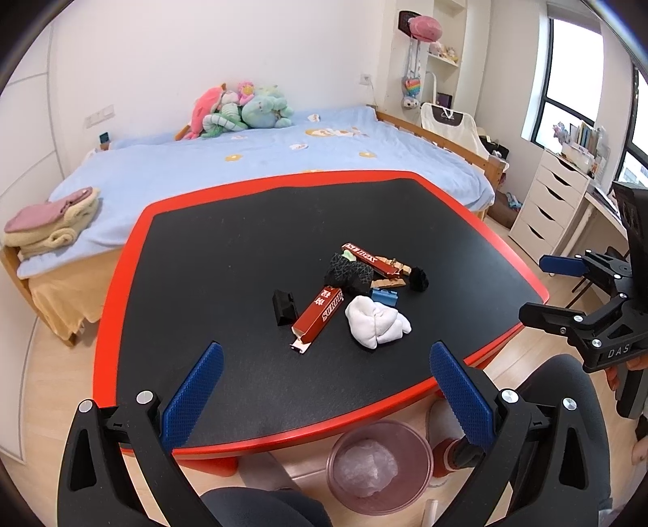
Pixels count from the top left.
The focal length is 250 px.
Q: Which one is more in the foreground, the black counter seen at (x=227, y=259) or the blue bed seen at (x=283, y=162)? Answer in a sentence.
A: Between the black counter seen at (x=227, y=259) and the blue bed seen at (x=283, y=162), the one that comes first in depth is the black counter.
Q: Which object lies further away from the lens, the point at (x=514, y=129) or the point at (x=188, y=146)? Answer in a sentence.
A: When the point at (x=514, y=129) and the point at (x=188, y=146) are compared by camera distance, the farther is the point at (x=514, y=129).
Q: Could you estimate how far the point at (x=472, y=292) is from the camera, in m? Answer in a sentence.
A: The picture puts the point at (x=472, y=292) at a depth of 0.327 metres.
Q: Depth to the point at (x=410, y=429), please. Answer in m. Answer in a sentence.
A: The range from the camera to the point at (x=410, y=429) is 0.412 metres.
